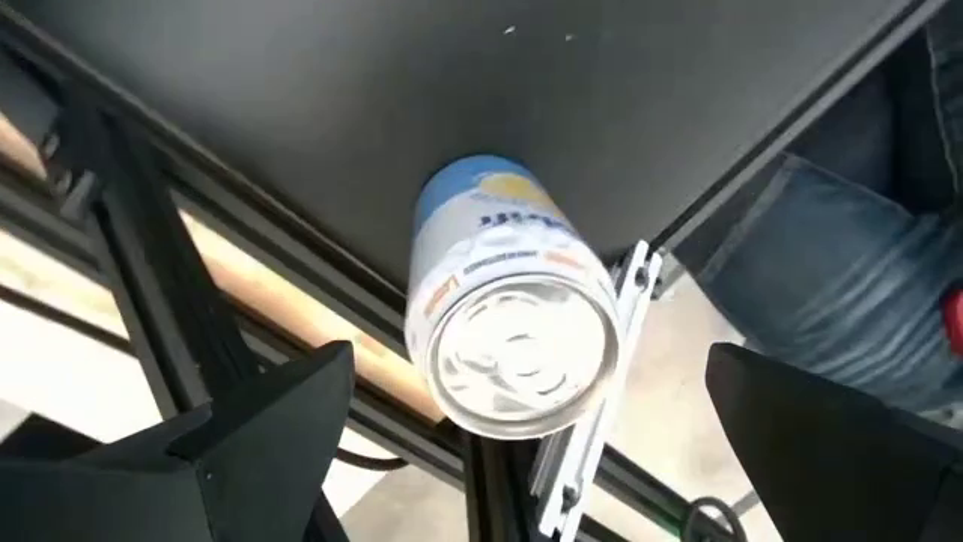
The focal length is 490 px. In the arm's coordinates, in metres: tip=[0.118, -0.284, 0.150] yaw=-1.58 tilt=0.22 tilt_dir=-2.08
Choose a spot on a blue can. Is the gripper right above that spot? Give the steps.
Blue can: at (504, 301)
Where the gripper would land: (512, 319)
Error right in the image ~ -0.002 m
Error up in the image ~ 0.005 m
Image right, in the arm's axes = (cos(yaw), sin(yaw)) = (cos(-1.58), sin(-1.58)) = (-0.009, -1.000)
Image up, in the arm's axes = (-sin(yaw), cos(yaw)) = (1.000, -0.009)
Move = error right * image right + error up * image up = -0.002 * (-0.009, -1.000) + 0.005 * (1.000, -0.009) = (0.005, 0.002) m
New position = tip + move = (0.118, -0.284) + (0.005, 0.002) = (0.123, -0.282) m
Distance to move = sqrt(0.005**2 + 0.002**2) = 0.005 m
Lined up (within 0.02 m)? 0.005 < 0.02, so yes
